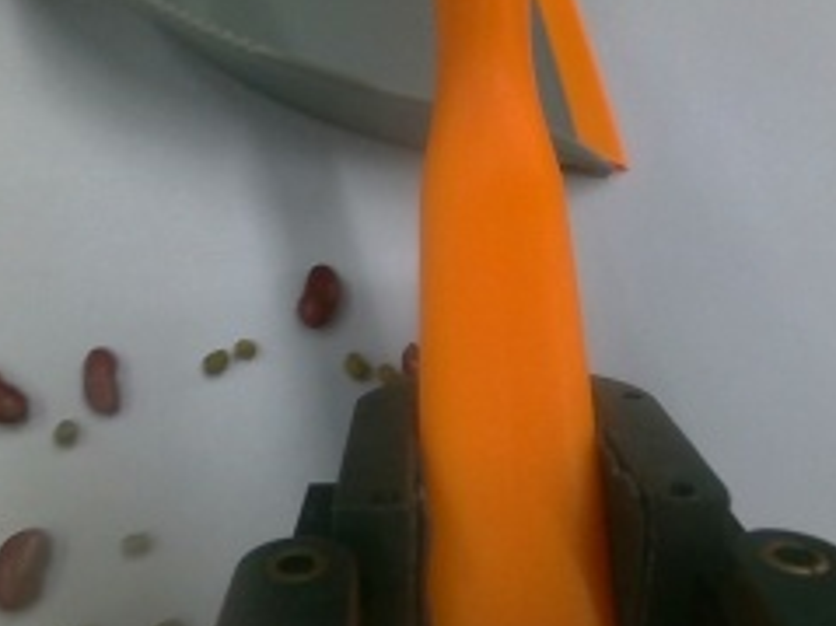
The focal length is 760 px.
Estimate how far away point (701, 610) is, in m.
0.075
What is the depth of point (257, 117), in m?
0.192
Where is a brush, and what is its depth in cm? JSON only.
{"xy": [501, 239], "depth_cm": 9.1}
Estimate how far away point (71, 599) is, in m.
0.137
